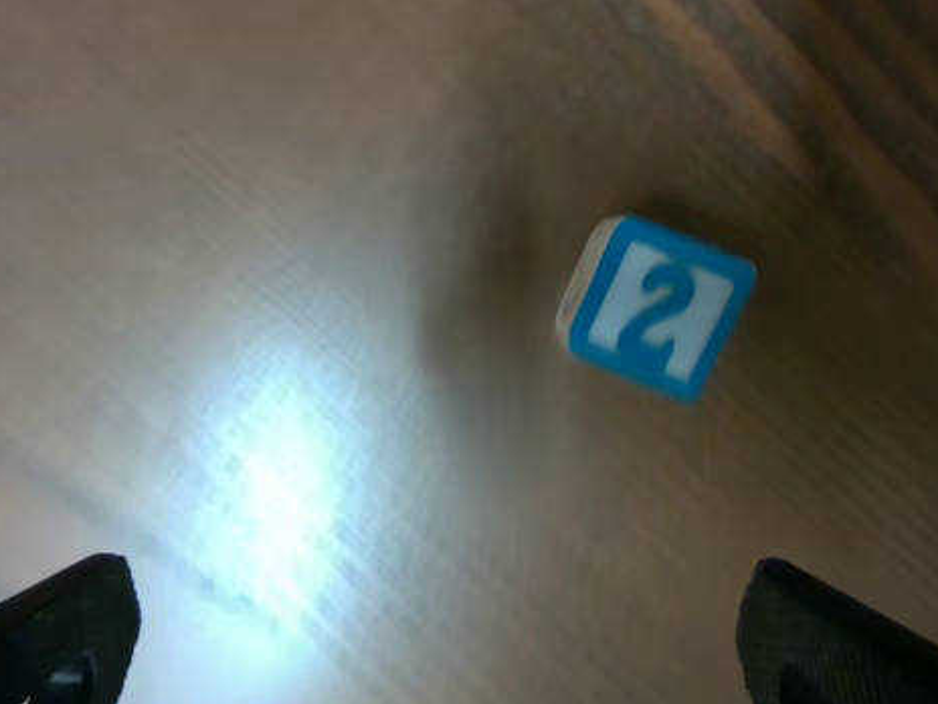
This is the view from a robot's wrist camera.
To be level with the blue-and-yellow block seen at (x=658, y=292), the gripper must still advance 2.0 in.
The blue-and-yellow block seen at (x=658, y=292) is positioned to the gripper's right.
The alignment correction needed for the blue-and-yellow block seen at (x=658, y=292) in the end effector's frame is 1.8 in right and 1.1 in up.
